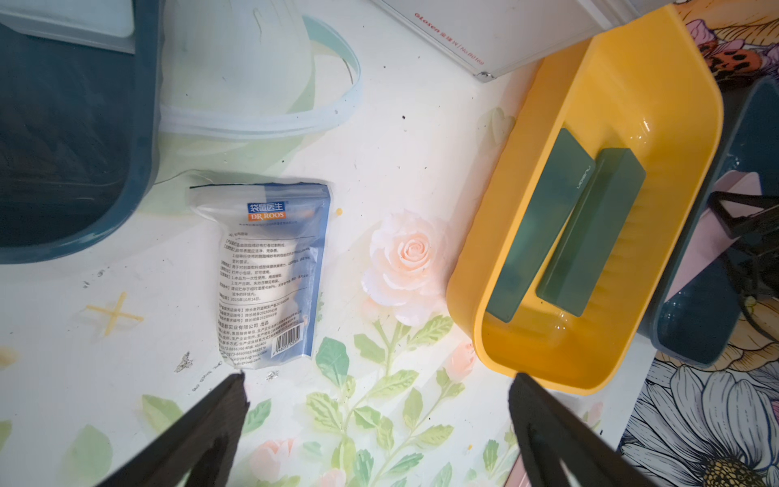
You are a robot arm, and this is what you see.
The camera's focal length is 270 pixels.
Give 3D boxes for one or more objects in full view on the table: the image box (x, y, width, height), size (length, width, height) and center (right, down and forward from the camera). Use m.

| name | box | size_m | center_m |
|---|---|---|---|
| blue white plastic pouch | [188, 183, 142, 185] | [0.138, 0.092, 0.038] | [-0.092, 0.027, 0.214] |

